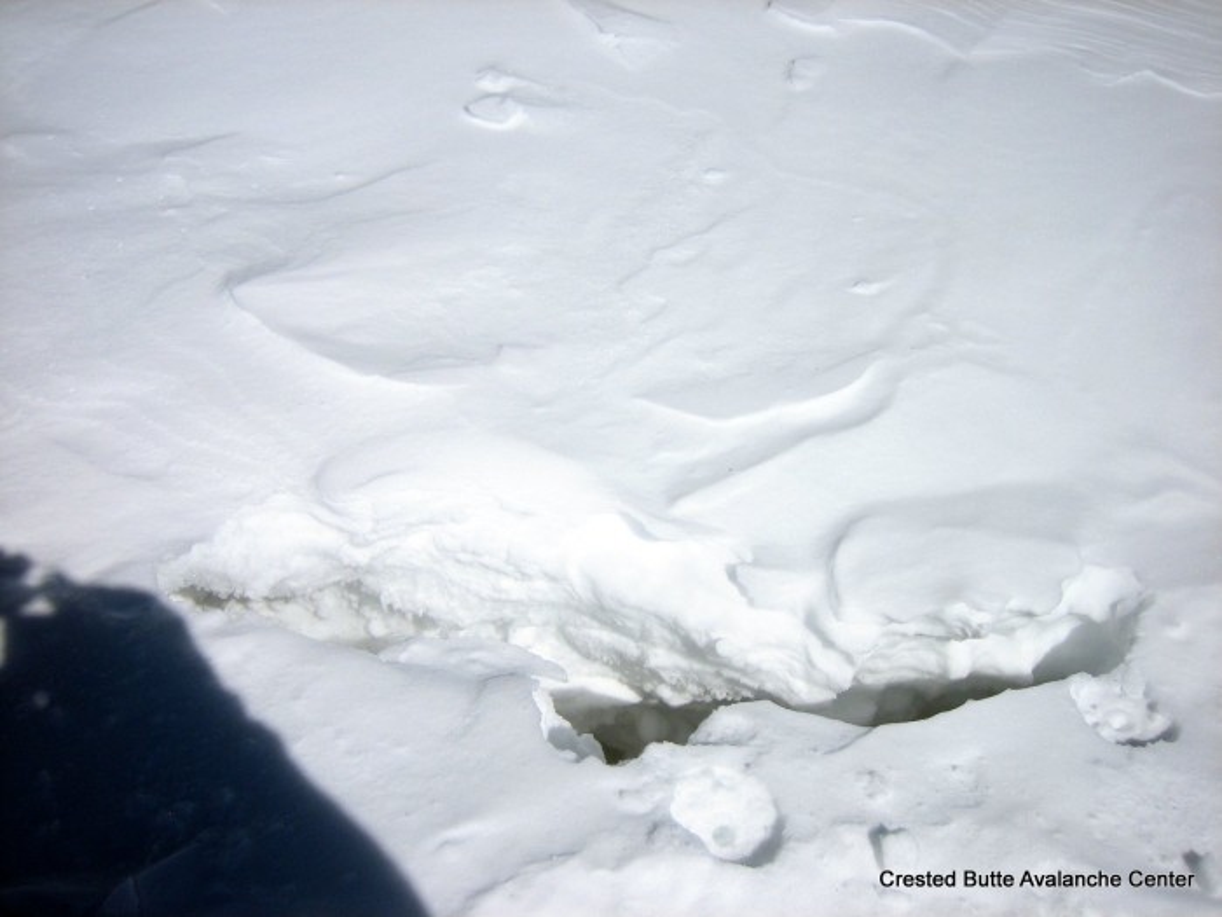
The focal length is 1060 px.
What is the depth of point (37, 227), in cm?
172.5
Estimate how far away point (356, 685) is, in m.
1.189
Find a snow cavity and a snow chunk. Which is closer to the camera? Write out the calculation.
Snow cavity: at (636, 603), depth: about 131.0 cm
Snow chunk: at (725, 811), depth: about 111.0 cm
Comparison: 111.0 < 131.0
Answer: snow chunk
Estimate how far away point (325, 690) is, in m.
1.182
